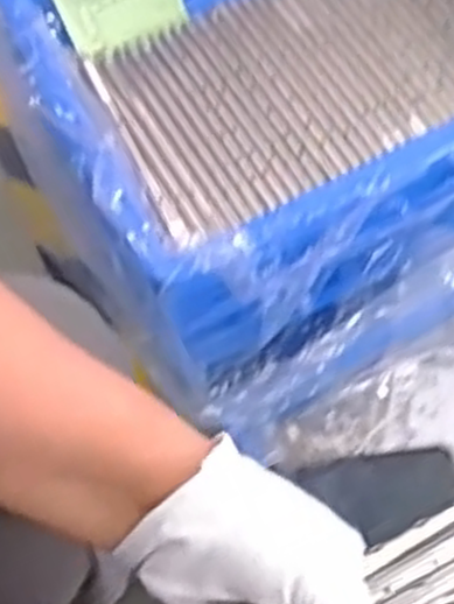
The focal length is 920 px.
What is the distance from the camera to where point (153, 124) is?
0.678m

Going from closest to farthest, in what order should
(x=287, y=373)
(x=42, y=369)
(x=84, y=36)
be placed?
1. (x=42, y=369)
2. (x=287, y=373)
3. (x=84, y=36)

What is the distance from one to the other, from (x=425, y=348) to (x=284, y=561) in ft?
1.490

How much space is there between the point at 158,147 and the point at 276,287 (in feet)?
0.489

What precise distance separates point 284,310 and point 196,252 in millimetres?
121

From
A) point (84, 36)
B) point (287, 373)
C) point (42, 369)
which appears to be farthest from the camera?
point (84, 36)

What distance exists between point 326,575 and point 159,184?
0.362 meters

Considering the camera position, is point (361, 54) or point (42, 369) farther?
point (361, 54)

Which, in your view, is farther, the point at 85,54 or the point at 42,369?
the point at 85,54

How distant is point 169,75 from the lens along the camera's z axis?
70.1cm

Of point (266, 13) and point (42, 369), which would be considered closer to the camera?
point (42, 369)

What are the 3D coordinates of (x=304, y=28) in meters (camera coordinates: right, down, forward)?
(0.061, -0.217, 0.710)

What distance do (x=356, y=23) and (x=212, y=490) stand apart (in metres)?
0.477

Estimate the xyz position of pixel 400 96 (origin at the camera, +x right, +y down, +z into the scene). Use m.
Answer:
(0.132, -0.156, 0.682)

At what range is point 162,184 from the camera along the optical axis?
65.7 centimetres

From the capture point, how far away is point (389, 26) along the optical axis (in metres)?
0.706

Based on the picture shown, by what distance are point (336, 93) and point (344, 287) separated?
152 millimetres

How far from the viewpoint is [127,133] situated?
669 mm

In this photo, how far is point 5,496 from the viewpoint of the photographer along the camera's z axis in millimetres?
369

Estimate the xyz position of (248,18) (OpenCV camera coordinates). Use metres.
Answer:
(0.017, -0.225, 0.711)

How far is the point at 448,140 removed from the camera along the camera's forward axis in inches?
22.54

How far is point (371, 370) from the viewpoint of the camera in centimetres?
76.7

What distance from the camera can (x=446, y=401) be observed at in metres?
0.772
